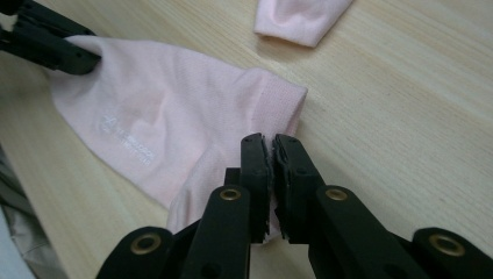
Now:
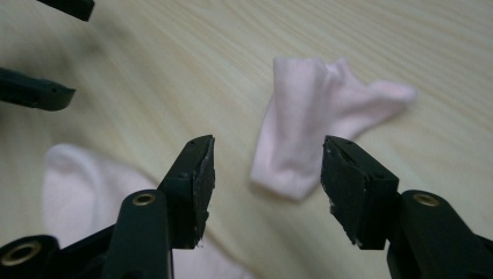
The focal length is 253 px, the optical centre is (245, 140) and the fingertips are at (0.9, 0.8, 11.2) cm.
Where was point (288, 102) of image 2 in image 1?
out of view
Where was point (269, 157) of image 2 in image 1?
[272, 7]
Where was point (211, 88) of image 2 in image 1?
out of view
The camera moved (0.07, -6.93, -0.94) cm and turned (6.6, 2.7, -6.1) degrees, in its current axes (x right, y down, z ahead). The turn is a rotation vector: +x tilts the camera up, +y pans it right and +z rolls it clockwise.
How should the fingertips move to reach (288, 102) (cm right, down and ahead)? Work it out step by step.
In image 1: out of view, so can't triangulate
Estimated depth ≈ 16.1 cm
Right of the camera = (x - centre x) × depth / focal length = (288 - 245) × 16.1 / 253 = 2.7 cm
Down from the camera = (y - centre y) × depth / focal length = (102 - 140) × 16.1 / 253 = -2.4 cm
Offset = (right, down, depth) - fingertips = (2.7, -2.4, 16.1) - (0.9, 0.8, 11.2) = (1.8, -3.2, 4.9) cm
If I closed now, would that point be between the fingertips? no
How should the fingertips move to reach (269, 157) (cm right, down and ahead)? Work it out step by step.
In image 1: (272, 7)
Lens distortion: small
Without the rotation = (272, 7) rotated by (-6.6, -2.7, 6.1) degrees = (271, 45)
Disparity in y = 45 - 157 = -112 px
Pixels from centre = 45 - 140 = -95 px
Depth = (focal length × move down - pixels from centre × move ahead) / disparity = (253 × (-6.93) - (-95) × (-0.94)) / (-112) = (-1753.29 - 89.3) / (-112) = -1842.59 / (-112) = 16.5 cm
Right of the camera = (x - centre x) × depth / focal length = (269 - 245) × 16.5 / 253 = 1.6 cm
Down from the camera = (y - centre y) × depth / focal length = (157 - 140) × 16.5 / 253 = 1.1 cm
Offset = (right, down, depth) - fingertips = (1.6, 1.1, 16.5) - (0.9, 0.8, 11.2) = (0.7, 0.3, 5.3) cm
If I closed now, would that point be between the fingertips? no
